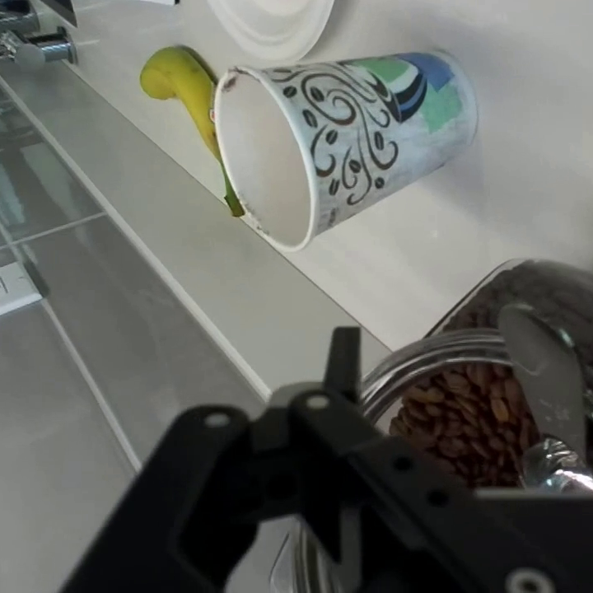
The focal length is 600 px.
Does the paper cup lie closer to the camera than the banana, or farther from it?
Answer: Closer.
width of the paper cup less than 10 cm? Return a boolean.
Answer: True
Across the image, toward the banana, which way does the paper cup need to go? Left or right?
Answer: Left.
